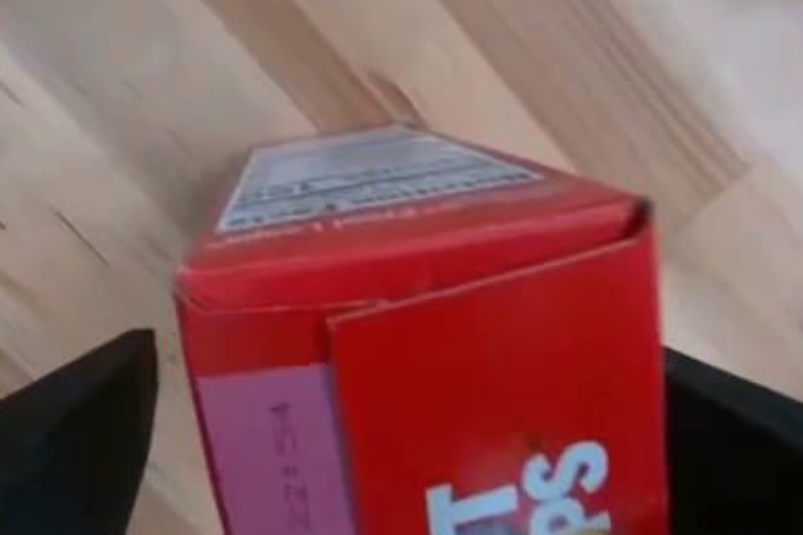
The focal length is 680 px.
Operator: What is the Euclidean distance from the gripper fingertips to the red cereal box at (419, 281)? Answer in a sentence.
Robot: The gap from the gripper tips to the red cereal box at (419, 281) is around 52 mm.
